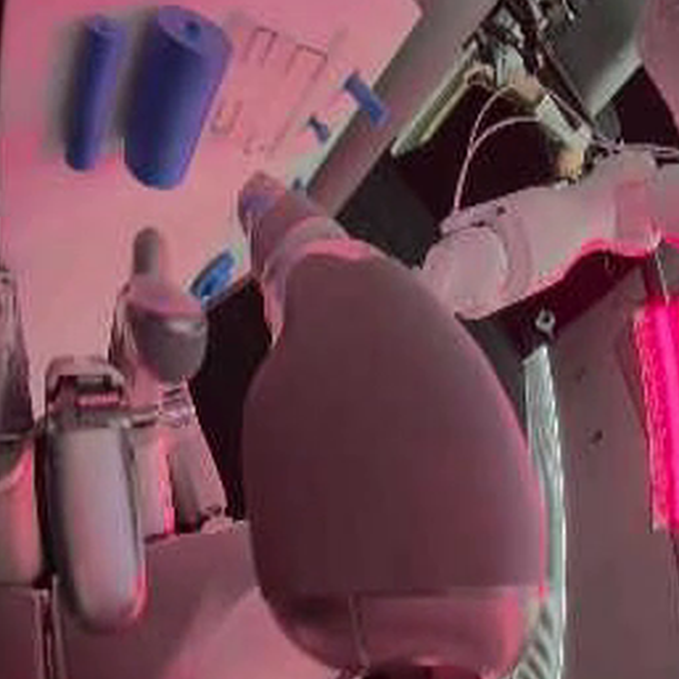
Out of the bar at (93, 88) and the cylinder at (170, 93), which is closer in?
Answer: the bar
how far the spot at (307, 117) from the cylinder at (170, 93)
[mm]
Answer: approximately 193 mm
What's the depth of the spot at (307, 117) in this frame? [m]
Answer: approximately 0.280 m
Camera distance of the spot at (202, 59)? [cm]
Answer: approximately 10.2 cm
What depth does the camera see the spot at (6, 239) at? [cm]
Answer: approximately 10.4 cm
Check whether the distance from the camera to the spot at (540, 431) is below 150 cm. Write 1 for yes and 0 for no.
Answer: 0
